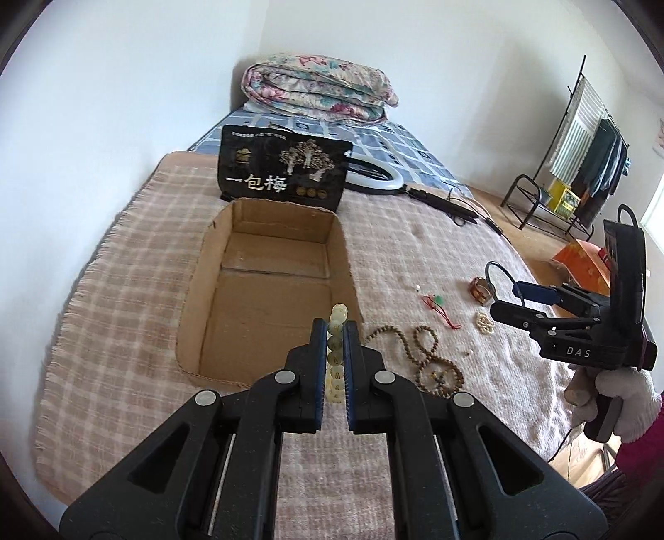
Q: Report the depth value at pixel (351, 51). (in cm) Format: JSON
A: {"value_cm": 120.7}
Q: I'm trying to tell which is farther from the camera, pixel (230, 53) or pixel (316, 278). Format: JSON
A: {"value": "pixel (230, 53)"}
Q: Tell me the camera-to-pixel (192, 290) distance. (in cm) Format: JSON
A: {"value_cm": 23.7}
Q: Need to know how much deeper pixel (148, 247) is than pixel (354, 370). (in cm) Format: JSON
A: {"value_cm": 24.6}
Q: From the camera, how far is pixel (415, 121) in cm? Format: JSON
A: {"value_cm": 158.3}
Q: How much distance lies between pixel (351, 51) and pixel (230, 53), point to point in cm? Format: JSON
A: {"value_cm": 87.0}
